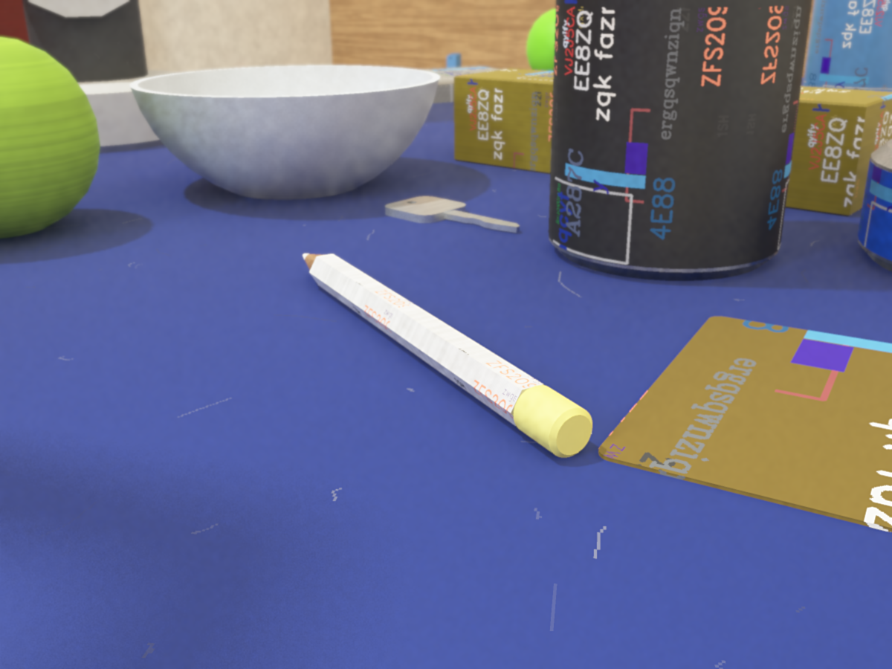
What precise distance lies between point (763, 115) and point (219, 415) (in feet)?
0.553

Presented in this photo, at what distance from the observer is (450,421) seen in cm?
18.4

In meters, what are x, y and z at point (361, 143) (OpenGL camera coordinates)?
(-0.033, 0.074, -0.349)

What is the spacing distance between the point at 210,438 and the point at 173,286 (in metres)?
0.102

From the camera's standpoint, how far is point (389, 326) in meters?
0.220

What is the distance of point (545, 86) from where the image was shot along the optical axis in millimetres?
404

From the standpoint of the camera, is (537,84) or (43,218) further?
(537,84)

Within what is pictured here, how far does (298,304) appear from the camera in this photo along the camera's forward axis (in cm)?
25.2

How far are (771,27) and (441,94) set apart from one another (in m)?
0.440

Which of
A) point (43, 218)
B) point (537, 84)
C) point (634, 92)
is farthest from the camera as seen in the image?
point (537, 84)

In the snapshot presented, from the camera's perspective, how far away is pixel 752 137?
0.252m

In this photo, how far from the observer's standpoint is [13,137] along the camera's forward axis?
28.7 cm

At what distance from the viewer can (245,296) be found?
25.9cm

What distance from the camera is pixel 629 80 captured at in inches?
9.78

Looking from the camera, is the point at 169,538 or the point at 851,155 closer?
the point at 169,538

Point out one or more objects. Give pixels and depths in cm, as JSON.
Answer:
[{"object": "bowl", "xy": [289, 127], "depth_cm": 33.2}]

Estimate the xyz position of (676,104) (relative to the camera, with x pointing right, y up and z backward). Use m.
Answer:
(0.063, 0.063, -0.246)
